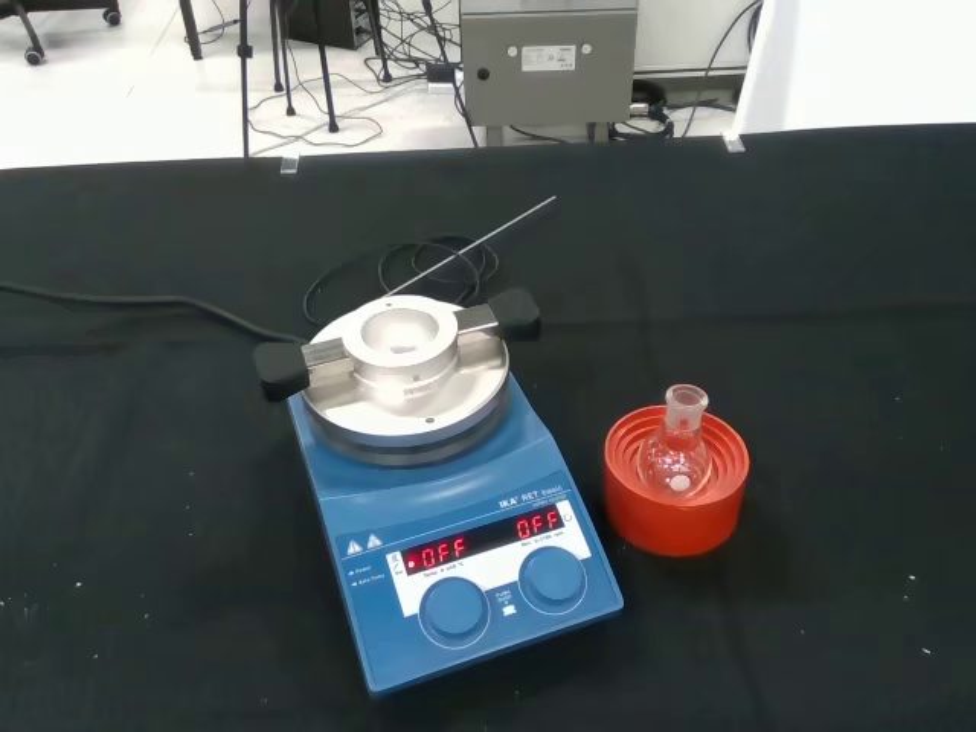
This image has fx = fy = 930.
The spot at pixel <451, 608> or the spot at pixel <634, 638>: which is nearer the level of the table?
It's the spot at pixel <634, 638>.
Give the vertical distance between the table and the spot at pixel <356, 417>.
It's 0.088 m up.
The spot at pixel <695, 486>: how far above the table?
It's 0.042 m up.
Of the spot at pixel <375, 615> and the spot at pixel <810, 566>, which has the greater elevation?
The spot at pixel <375, 615> is higher.
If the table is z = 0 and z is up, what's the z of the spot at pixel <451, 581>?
It's 0.046 m up.
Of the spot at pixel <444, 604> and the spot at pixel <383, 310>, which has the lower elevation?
It's the spot at pixel <444, 604>.
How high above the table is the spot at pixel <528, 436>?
It's 0.061 m up.
